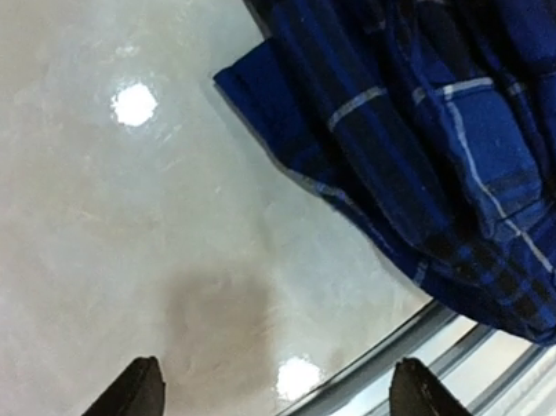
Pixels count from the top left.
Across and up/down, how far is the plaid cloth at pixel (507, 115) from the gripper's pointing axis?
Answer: Right by 8.5 cm; up by 2.9 cm
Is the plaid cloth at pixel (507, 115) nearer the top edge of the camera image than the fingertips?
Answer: Yes
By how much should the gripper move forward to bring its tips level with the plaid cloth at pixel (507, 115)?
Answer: 8.7 cm
